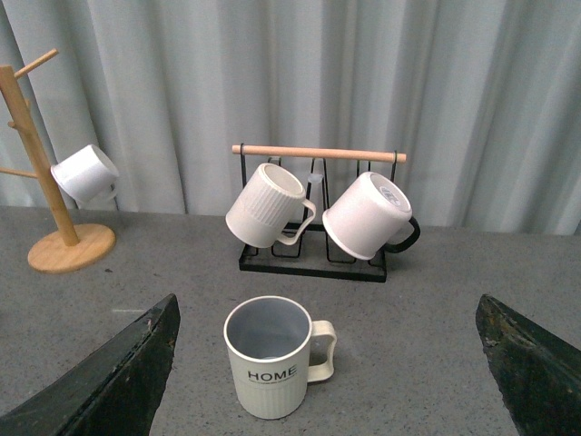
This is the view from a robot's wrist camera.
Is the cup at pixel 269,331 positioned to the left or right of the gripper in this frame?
Left
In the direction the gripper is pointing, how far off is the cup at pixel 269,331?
0.209 m
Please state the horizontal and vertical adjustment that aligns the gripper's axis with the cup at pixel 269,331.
Left by 0.033 m and down by 0.235 m
